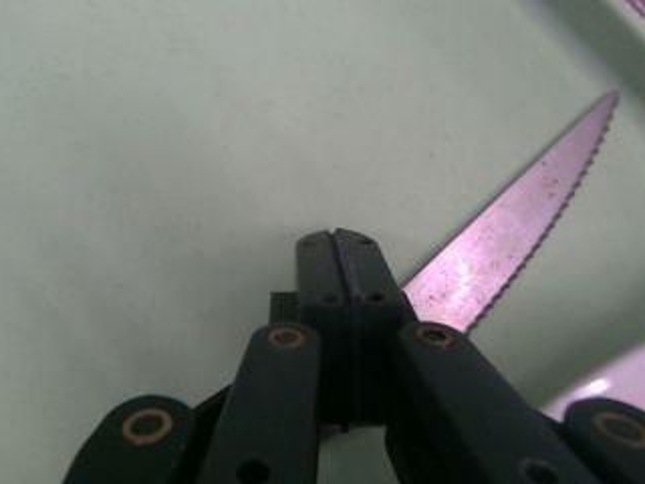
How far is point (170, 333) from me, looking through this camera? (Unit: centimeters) Somewhere near 11.3 centimeters.
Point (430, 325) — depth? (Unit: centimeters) Looks like 7.6 centimeters.
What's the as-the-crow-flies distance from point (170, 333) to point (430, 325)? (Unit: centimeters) Estimated: 7.0 centimeters.
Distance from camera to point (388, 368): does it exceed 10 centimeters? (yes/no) No.
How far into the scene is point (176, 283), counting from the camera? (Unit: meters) Around 0.114 meters.
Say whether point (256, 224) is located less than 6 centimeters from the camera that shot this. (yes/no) No.
